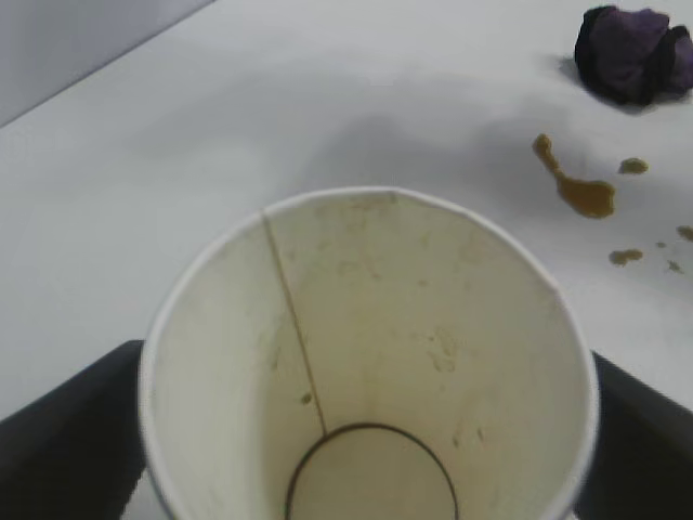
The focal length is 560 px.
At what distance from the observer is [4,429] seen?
0.08 m

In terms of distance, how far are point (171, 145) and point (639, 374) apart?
292 millimetres

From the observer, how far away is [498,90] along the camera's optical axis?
1.301ft

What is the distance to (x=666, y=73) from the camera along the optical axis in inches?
14.66

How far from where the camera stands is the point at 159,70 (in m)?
0.41

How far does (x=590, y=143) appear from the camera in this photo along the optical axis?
359mm

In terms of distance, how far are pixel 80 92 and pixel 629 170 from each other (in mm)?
362

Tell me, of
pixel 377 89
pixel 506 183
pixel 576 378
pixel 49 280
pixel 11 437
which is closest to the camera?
pixel 11 437

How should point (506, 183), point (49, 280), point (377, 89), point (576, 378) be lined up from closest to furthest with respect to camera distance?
point (576, 378) < point (49, 280) < point (506, 183) < point (377, 89)

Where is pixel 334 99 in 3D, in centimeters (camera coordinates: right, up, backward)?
(-1.3, 10.1, -38.7)

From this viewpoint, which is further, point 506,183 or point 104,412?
point 506,183

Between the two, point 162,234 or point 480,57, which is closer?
point 162,234

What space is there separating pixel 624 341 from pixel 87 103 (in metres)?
0.36

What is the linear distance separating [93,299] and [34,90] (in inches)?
6.75

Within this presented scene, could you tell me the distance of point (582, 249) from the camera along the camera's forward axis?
301mm

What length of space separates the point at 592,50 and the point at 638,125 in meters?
0.06

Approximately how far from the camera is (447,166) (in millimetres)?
343

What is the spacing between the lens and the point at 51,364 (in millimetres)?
253

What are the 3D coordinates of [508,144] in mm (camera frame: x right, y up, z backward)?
(99, 64, -357)

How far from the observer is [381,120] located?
14.63 inches

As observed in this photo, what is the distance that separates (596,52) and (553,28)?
8.1 centimetres

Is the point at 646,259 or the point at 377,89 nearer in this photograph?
the point at 646,259

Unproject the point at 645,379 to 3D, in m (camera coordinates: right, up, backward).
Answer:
(0.131, -0.060, -0.253)
